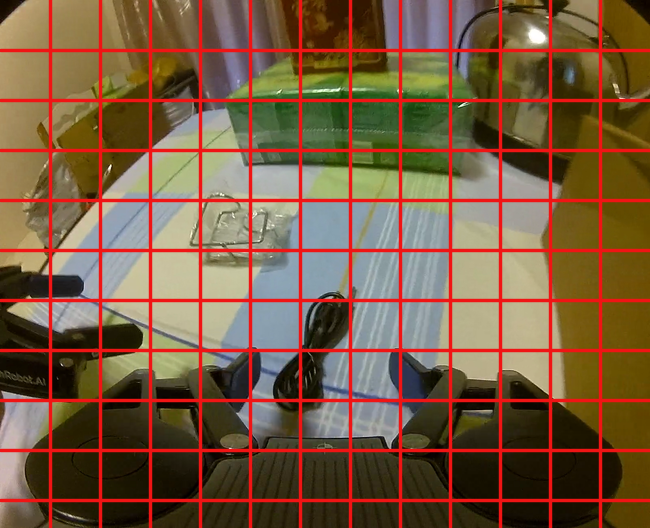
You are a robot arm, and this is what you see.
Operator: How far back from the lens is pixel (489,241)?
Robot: 232 millimeters
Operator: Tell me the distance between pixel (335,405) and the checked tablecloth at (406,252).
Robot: 131 millimeters
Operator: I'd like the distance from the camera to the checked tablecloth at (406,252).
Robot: 236 millimeters
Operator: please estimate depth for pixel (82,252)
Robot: 300 millimeters
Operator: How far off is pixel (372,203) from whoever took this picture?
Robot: 276 millimeters
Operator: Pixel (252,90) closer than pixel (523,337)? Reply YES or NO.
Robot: NO
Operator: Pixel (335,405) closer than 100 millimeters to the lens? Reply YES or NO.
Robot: NO
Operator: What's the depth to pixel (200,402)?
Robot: 71 millimeters
